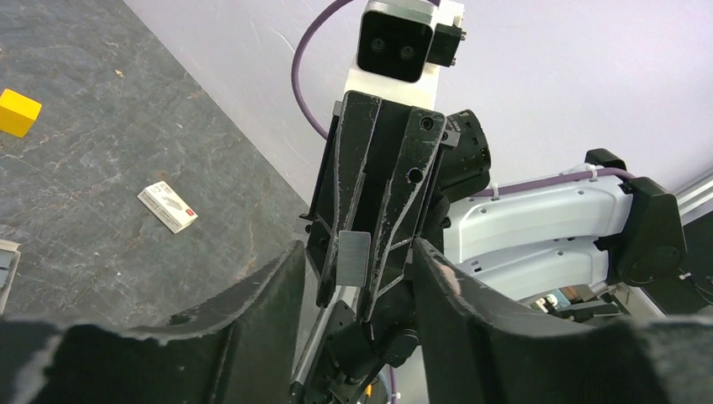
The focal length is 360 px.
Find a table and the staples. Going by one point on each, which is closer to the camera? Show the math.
Table: at (83, 169), depth ≈ 34.7 cm
Staples: at (354, 257), depth ≈ 14.9 cm
Compare the depths: 14.9 < 34.7
Closer to the camera: staples
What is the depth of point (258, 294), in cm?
9.1
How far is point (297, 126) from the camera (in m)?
0.688
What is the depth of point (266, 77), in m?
0.669
